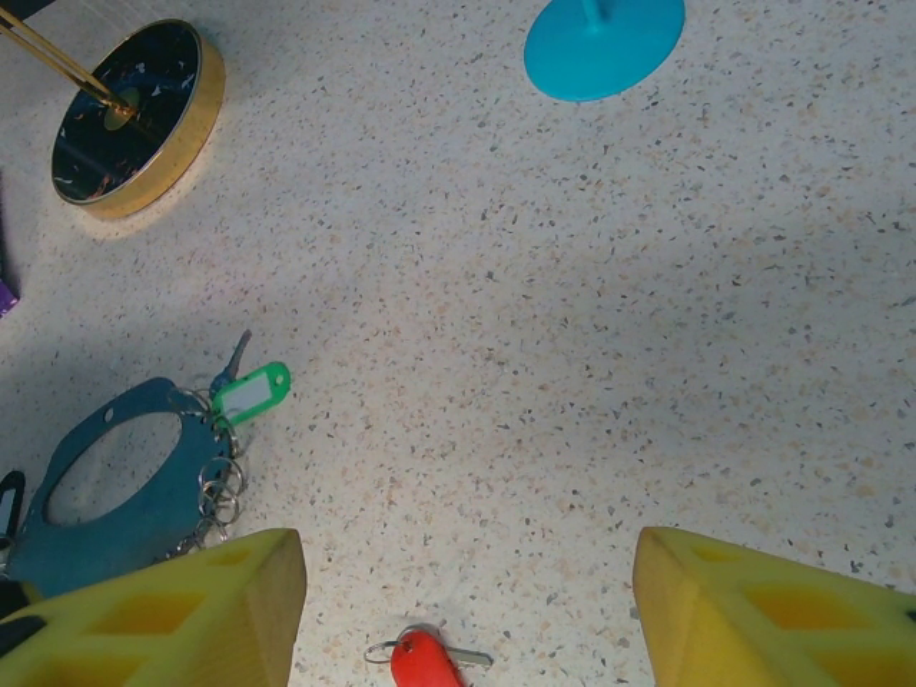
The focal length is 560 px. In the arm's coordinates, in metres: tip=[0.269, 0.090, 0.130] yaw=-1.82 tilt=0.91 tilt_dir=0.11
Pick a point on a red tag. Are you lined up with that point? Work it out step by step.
Red tag: pixel (421, 664)
Where the gripper would land, going straight down: (610, 561)
Gap right in the picture ≈ -0.070 m
Gap up in the picture ≈ -0.035 m
Picture right, in the arm's axes = (cos(yaw), sin(yaw)) = (cos(-1.82), sin(-1.82)) = (-0.247, -0.969)
Picture up, in the arm's axes = (-sin(yaw), cos(yaw)) = (0.969, -0.247)
Move = gap right · picture right + gap up · picture up = -0.070 · (-0.247, -0.969) + (-0.035) · (0.969, -0.247) = (-0.017, 0.076) m
Target = tip + move = (0.269, 0.090) + (-0.017, 0.076) = (0.252, 0.166) m
Length of the move = √((-0.017)² + 0.076²) = 0.078 m
Lined up (within 0.02 m)? 0.078 ≥ 0.02, so no
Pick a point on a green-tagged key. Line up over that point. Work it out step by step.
Green-tagged key: pixel (244, 400)
Where the gripper would land, going straight down: (610, 561)
Gap right in the picture ≈ -0.179 m
Gap up in the picture ≈ 0.080 m
Picture right, in the arm's axes = (cos(yaw), sin(yaw)) = (cos(-1.82), sin(-1.82)) = (-0.247, -0.969)
Picture up, in the arm's axes = (-sin(yaw), cos(yaw)) = (0.969, -0.247)
Move = gap right · picture right + gap up · picture up = -0.179 · (-0.247, -0.969) + 0.080 · (0.969, -0.247) = (0.122, 0.154) m
Target = tip + move = (0.269, 0.090) + (0.122, 0.154) = (0.391, 0.244) m
Length of the move = √(0.122² + 0.154²) = 0.196 m
Lined up to begin with (within 0.02 m)? 0.196 ≥ 0.02, so no
